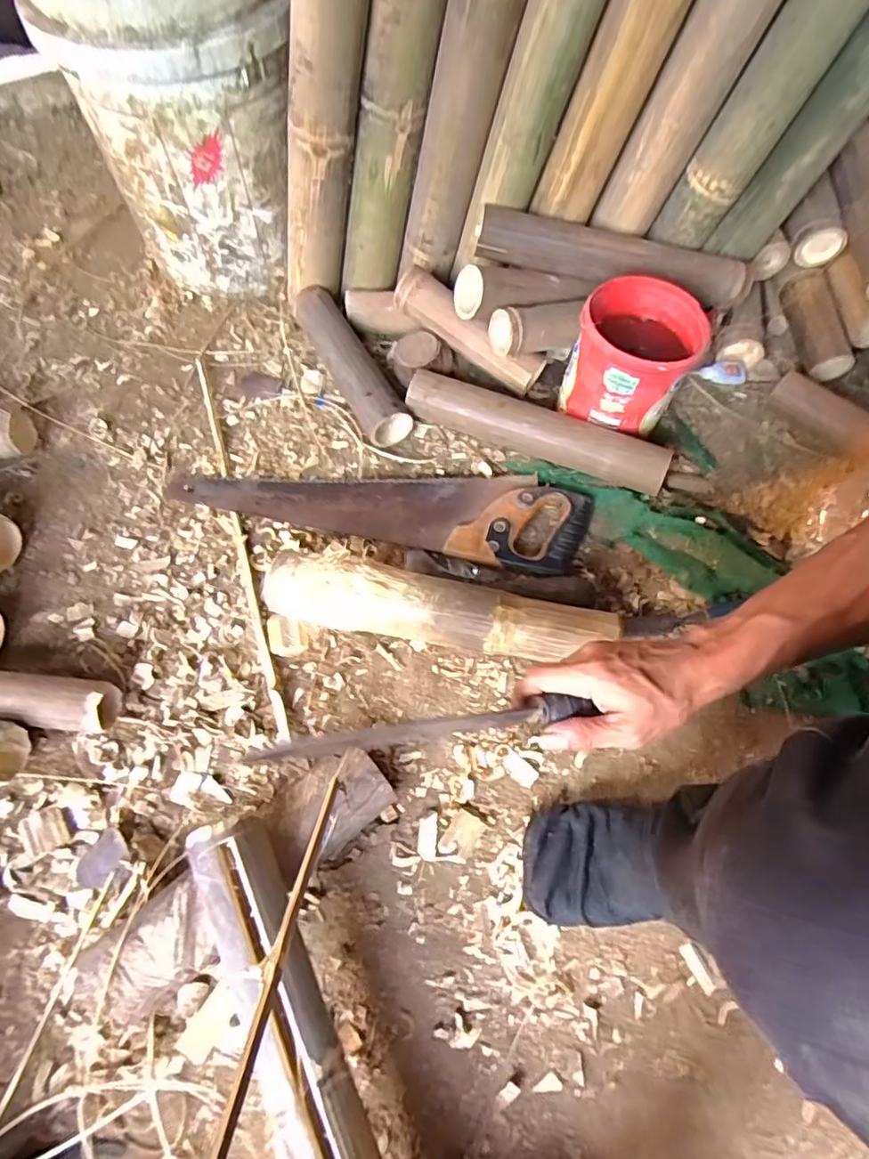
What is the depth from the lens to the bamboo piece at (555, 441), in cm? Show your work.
Edge pixels: (406, 391), (667, 475)
True size across the line of sight ~ 34.4 cm
Size in the image = sqrt((667 - 406)**2 + (475 - 391)**2) = 274 px
Focal length ~ 580 px
Depth = focal length * true size / size in the image = 580 * 34.4 / 274 = 72.8 cm
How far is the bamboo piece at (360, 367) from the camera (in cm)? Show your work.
Edge pixels: (301, 291), (398, 443)
True size across the line of sight ~ 24.4 cm
Size in the image = sqrt((398 - 301)**2 + (443 - 291)**2) = 180 px
Depth = focal length * true size / size in the image = 580 * 24.4 / 180 = 78.6 cm
